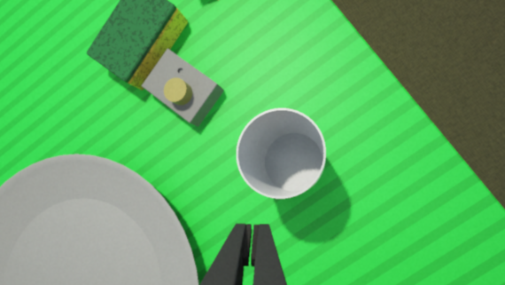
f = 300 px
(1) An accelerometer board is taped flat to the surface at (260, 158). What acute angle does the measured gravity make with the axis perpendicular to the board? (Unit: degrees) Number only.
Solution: 86
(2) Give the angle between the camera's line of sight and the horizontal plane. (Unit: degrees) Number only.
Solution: 73
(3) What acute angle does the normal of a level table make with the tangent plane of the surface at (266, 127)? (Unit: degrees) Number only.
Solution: 2
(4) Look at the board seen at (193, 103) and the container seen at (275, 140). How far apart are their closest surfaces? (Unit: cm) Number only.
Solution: 7
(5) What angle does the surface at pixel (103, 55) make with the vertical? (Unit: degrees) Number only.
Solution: 90
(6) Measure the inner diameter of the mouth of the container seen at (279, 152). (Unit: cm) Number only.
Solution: 6
